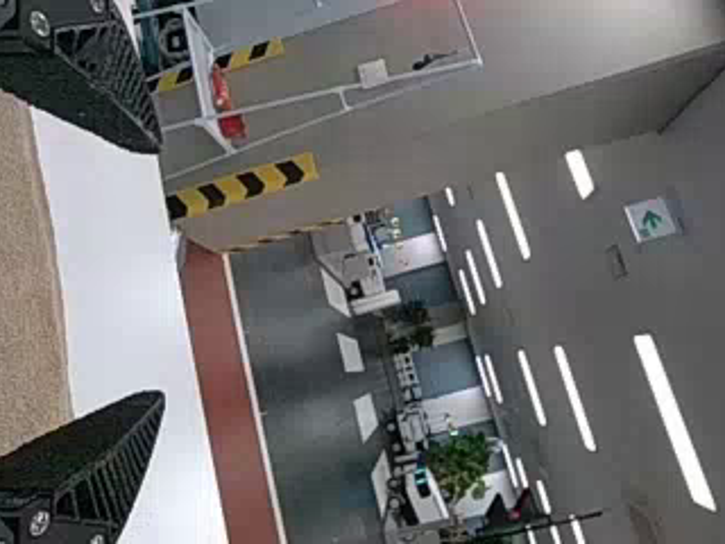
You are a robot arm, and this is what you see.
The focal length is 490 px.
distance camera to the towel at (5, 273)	0.25 m
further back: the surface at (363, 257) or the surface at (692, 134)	the surface at (363, 257)
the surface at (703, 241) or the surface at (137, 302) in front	the surface at (137, 302)
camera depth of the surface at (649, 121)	2.64 m
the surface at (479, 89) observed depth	2.15 m
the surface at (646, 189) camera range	3.14 m
